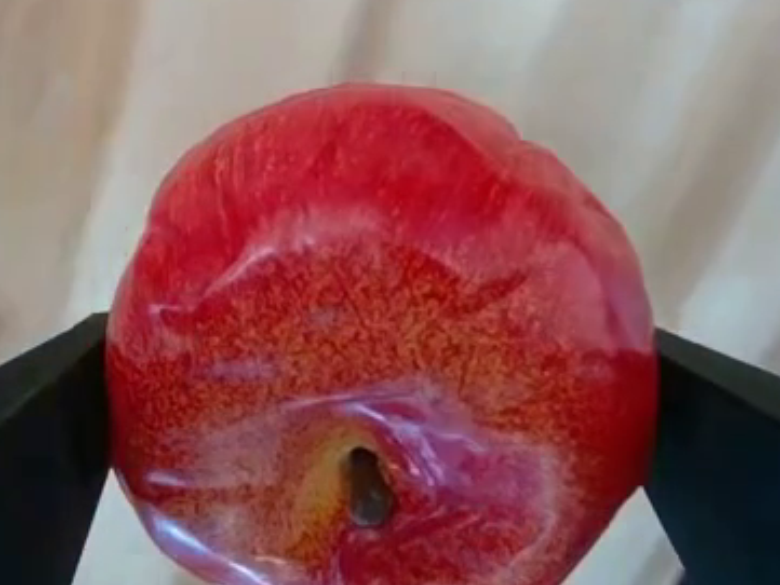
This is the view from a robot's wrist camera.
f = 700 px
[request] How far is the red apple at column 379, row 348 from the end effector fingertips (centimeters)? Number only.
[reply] 3.2
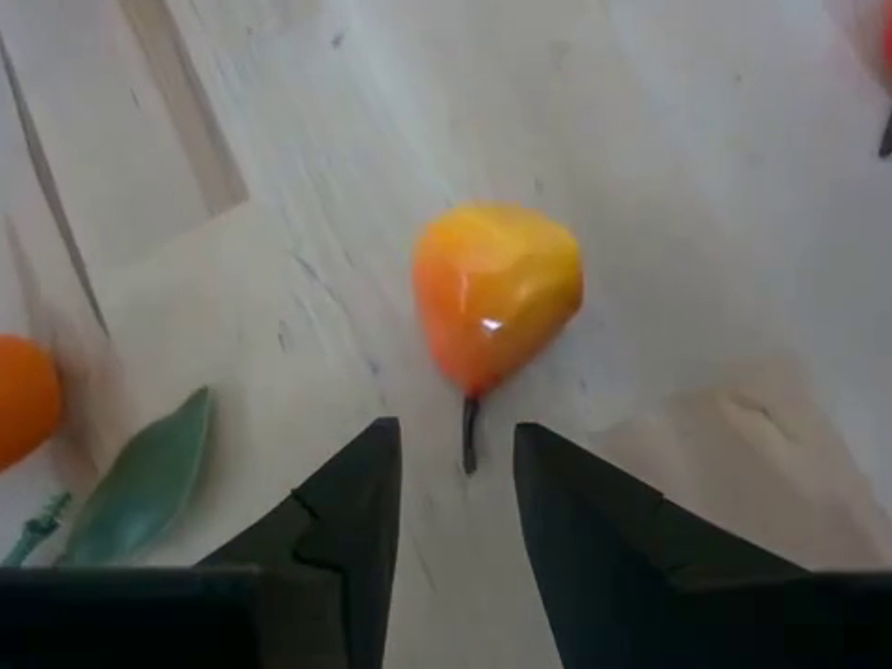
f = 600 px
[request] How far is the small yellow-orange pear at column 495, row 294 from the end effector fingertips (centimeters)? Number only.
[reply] 2.9
